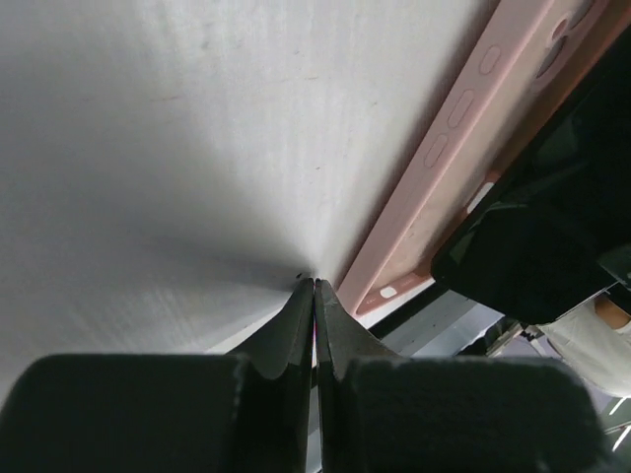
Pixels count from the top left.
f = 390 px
Operator: Looking at this photo, what's the depth of the surface at [300, 120] (centimetres)? Leave out the unit.
Robot: 8.4
Operator: How far is the surface at [581, 77] from me, looking through this camera (centimetres)? Leave out the unit.
Robot: 15.0
Operator: If you measured from the camera, how much farther would the surface at [565, 17] be than the surface at [77, 174] (centimetres)? Leave out the unit.
Robot: 5.6
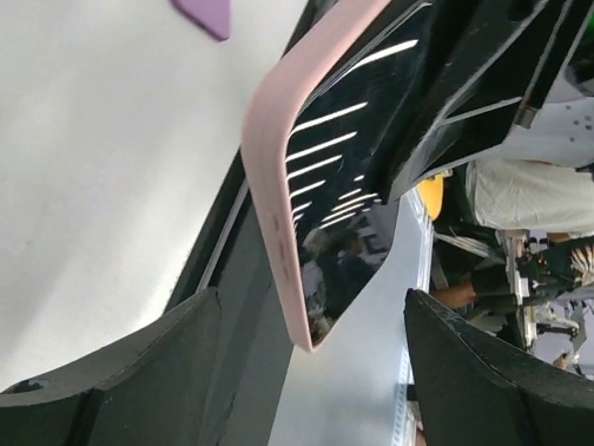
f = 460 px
Operator: Looking at this photo, what's the depth of the surface at [170, 187] (centimetres)? Leave out the unit.
Robot: 35.2
Operator: How far is the surface at [364, 188] from me, looking through this camera (centimetres)? Leave out the unit.
Robot: 16.2
Operator: If you measured from the camera, how much farther would the surface at [434, 126] be than the surface at [449, 340] (centimetres)? Leave out the unit.
Robot: 6.8
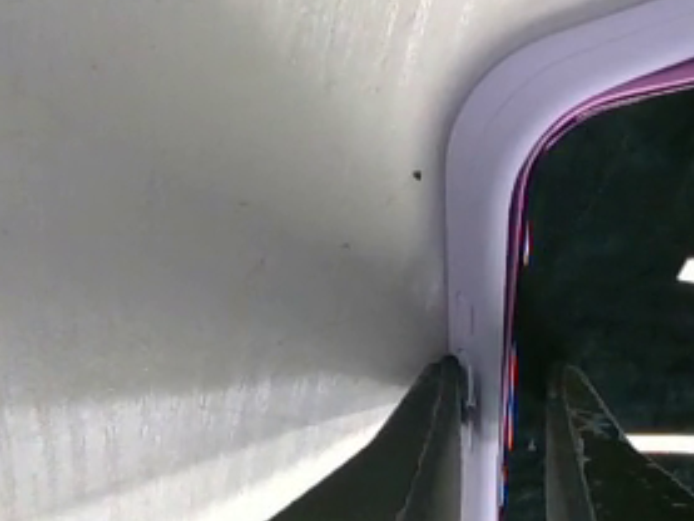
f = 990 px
Operator: Looking at this photo, what's the depth of the surface at [554, 76] (centimetres)? Leave out the unit.
Robot: 11.0
Operator: How far is the surface at [547, 311] from me, looking through this camera (centimetres)? Leave out the unit.
Robot: 12.9
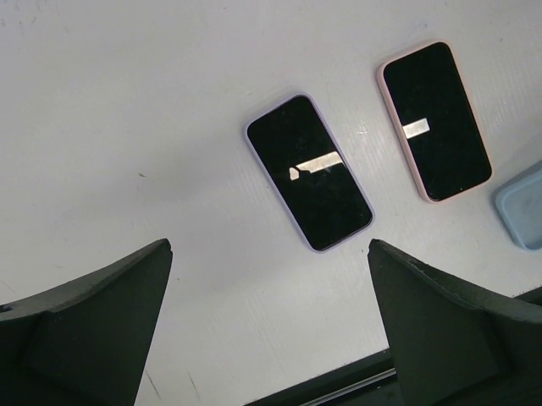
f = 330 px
Operator: Looking at this photo, what's the depth of the surface at [468, 17] (centimetres)? Leave out the unit.
Robot: 32.0
Operator: How far is the surface at [121, 189] from me, looking through this camera (centimetres)? Leave out the unit.
Robot: 33.3
